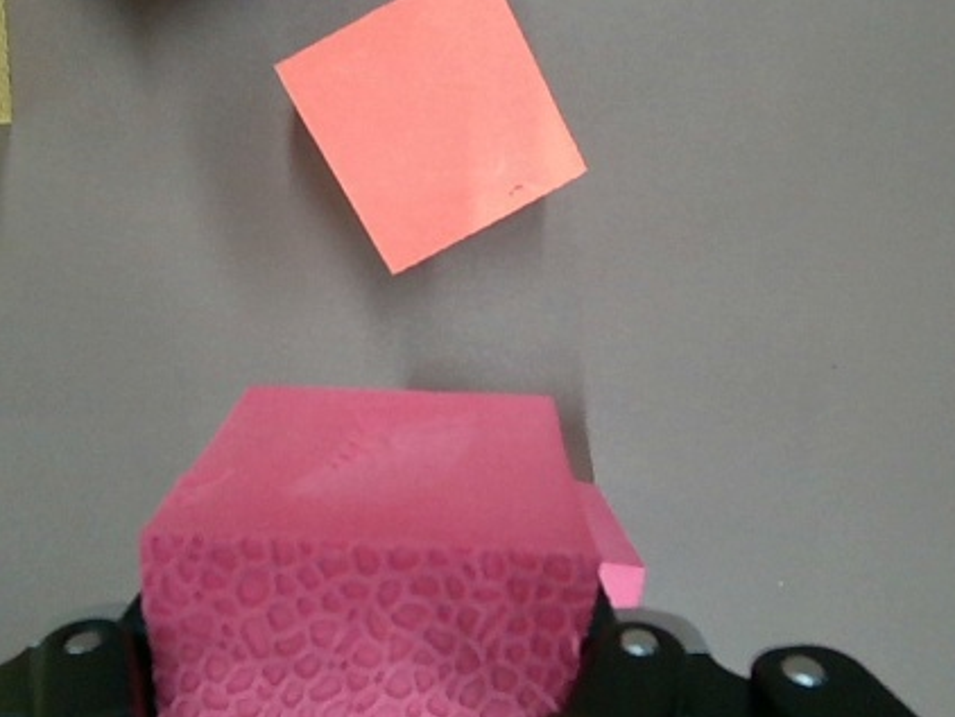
<question>What's the minimum gripper opening that fits around the orange block at (424, 102)?
A: 0.06 m B: 0.03 m C: 0.01 m</question>
<answer>A: 0.06 m</answer>
<question>Measure the straight-line distance from the orange block at (424, 102) to the red block at (370, 568).
A: 0.10 m B: 0.14 m</question>
<answer>B: 0.14 m</answer>
<question>What's nearer the camera in this picture, the orange block at (424, 102) or the red block at (370, 568)?
A: the red block B: the orange block</question>
<answer>A: the red block</answer>
